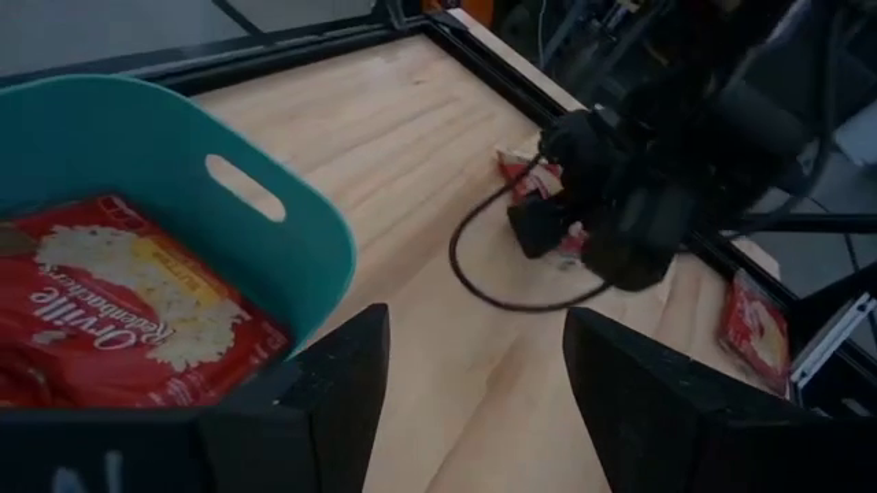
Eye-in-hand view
Prompt: How far sideways, vertically and forward or back is the popcorn bag located at (132, 333) from the tool tip (millimetres)?
Response: 170 left, 62 down, 101 forward

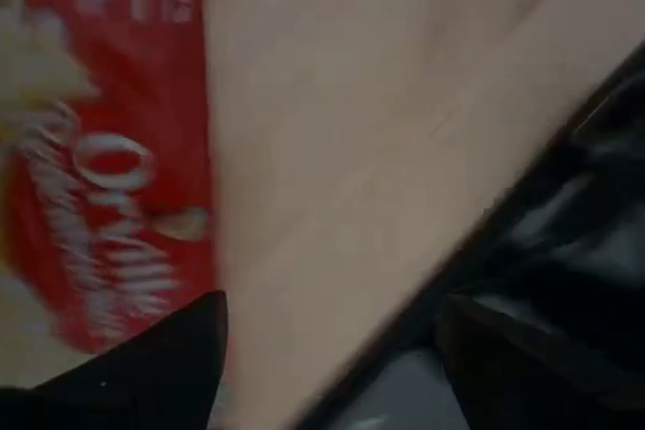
Prompt: How far sideways, vertically and forward or back is the popcorn bag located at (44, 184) from the tool tip (millimetres)?
Response: 87 left, 28 up, 28 forward

